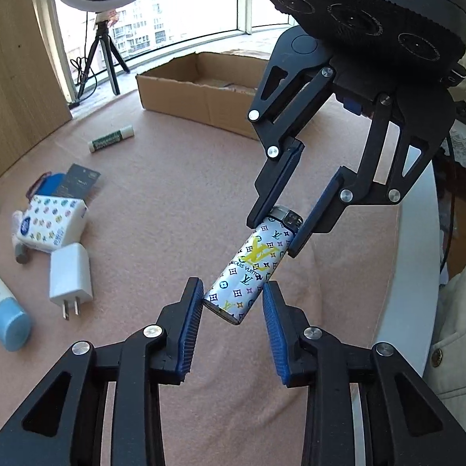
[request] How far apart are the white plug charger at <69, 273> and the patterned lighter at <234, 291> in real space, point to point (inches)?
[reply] 5 in
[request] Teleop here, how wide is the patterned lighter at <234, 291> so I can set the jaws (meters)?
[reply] 0.02 m
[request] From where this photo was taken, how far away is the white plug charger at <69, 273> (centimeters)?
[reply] 16 cm
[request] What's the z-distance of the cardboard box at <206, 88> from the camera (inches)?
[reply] 11 in
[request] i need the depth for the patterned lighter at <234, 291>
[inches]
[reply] 5 in
